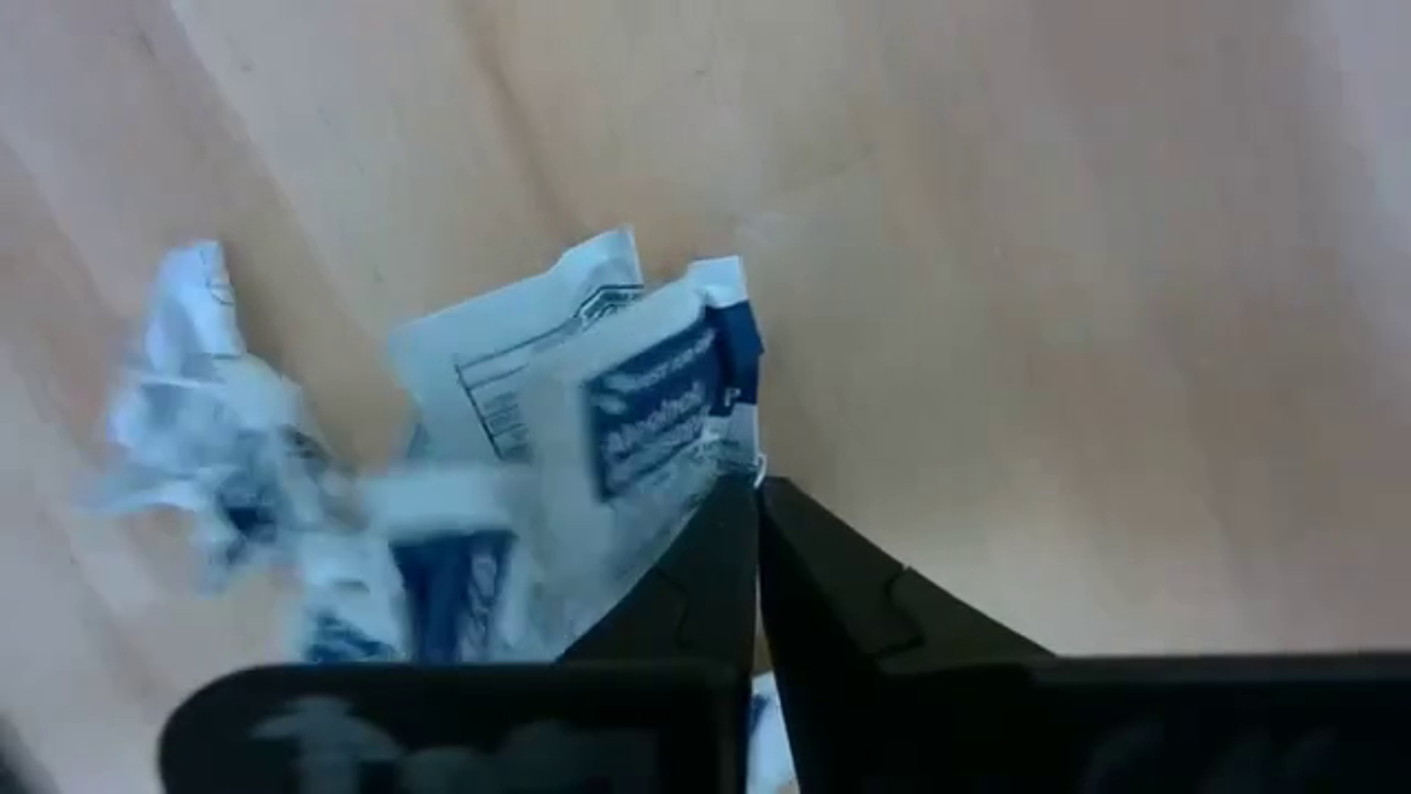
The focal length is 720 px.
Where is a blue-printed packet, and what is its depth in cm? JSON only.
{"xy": [640, 395], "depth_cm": 10.3}
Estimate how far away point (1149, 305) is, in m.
0.092
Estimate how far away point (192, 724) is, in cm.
3.5
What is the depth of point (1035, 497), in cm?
10.2
